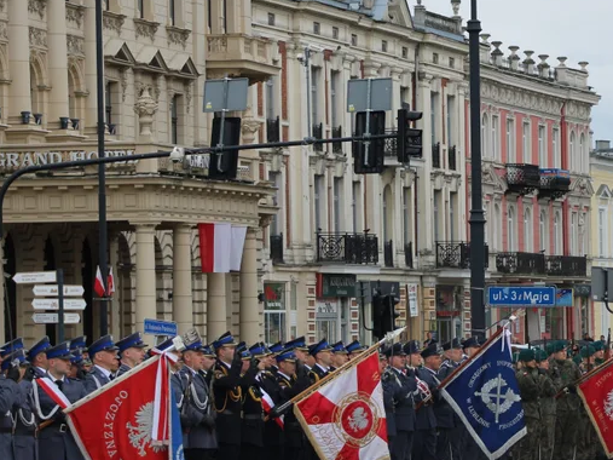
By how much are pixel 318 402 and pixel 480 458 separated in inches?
183

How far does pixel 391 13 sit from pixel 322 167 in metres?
8.16

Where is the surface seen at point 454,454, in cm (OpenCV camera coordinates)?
(172, 263, 2667)

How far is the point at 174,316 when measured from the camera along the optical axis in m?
56.2

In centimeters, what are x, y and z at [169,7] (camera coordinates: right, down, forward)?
(-347, -565, 5869)

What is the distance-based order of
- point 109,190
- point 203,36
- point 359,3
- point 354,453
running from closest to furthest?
1. point 354,453
2. point 109,190
3. point 203,36
4. point 359,3

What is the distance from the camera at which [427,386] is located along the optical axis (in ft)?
84.2

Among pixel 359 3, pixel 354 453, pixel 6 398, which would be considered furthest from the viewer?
pixel 359 3

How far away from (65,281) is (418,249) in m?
25.4

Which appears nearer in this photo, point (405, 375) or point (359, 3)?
point (405, 375)

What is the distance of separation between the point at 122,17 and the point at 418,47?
23.6 m

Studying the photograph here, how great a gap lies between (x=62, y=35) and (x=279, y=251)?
15.1 meters

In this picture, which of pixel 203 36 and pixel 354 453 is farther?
pixel 203 36

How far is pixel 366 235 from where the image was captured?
72.4 m

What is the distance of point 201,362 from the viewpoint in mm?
21301

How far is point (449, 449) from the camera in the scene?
86.4 feet

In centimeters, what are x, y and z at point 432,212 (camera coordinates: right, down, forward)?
(434, -61, 7886)

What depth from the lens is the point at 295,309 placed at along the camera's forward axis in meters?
67.3

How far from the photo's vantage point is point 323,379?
76.3 ft

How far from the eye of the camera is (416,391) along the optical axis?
25.2m

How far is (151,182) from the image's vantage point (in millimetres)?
50357

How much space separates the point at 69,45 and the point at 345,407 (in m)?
31.4

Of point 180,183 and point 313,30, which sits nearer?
point 180,183
